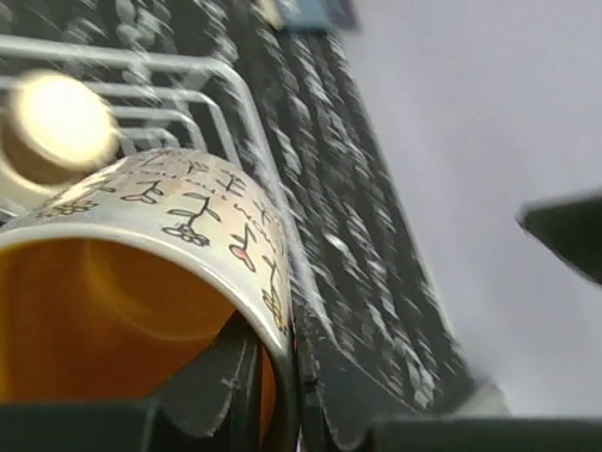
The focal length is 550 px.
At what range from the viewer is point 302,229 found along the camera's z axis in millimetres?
647

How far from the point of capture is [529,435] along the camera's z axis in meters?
0.033

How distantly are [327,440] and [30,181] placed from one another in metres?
0.349

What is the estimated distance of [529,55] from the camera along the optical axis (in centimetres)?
75.5

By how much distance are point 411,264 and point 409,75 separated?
0.992 ft

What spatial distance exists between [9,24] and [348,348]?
0.472 meters

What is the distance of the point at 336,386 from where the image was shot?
8.7cm

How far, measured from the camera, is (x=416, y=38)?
2.802 feet

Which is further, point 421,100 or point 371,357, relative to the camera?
point 421,100

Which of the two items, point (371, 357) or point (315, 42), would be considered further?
point (315, 42)

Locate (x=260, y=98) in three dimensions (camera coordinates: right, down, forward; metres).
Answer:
(-0.050, -0.155, 0.673)

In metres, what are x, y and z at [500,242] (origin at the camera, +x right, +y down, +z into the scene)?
(0.295, 0.024, 0.815)

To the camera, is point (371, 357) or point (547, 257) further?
point (547, 257)

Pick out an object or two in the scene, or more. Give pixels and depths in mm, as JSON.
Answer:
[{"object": "mug", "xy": [162, 204], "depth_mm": 119}]

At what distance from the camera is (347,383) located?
0.289 feet

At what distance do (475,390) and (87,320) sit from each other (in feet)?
2.515

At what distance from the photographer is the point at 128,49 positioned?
55.2cm

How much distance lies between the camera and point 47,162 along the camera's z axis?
34.1cm
